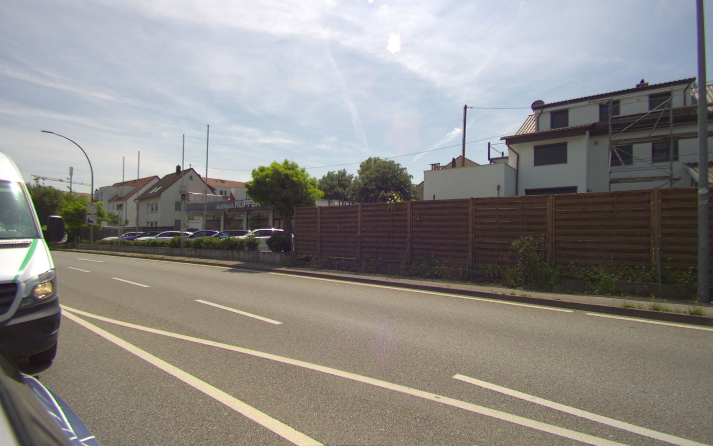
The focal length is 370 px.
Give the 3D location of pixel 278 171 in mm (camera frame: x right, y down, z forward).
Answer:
(-2930, -1955, 14977)

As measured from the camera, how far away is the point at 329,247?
42.5 feet

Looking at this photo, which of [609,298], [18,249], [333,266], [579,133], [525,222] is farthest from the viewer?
[579,133]

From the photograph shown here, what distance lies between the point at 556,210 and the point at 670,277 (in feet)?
7.65

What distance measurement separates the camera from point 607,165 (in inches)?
840

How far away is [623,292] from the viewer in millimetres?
7303

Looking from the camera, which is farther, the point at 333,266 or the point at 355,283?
the point at 333,266

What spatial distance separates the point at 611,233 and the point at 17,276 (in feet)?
31.4

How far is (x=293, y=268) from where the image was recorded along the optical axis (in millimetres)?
13436

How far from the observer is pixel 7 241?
3.85 meters

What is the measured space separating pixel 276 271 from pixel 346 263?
2.52 m

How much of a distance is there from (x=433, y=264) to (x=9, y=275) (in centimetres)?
874

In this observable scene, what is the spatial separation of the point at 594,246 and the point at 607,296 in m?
1.22

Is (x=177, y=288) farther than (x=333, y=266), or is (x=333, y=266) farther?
(x=333, y=266)

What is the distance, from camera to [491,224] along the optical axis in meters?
9.32

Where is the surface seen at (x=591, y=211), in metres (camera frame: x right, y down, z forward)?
(5.19, -0.21, 8.01)

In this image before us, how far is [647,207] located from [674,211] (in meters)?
0.42

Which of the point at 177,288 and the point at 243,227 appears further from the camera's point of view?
the point at 243,227

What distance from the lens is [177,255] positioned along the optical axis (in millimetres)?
21169

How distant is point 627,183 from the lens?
67.8 feet

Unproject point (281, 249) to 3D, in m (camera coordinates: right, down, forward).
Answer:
(-2.87, 1.09, 15.21)

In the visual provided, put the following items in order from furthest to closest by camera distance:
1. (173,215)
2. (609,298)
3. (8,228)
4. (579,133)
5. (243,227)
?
(173,215), (243,227), (579,133), (609,298), (8,228)

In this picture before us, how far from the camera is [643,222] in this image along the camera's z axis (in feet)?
24.3
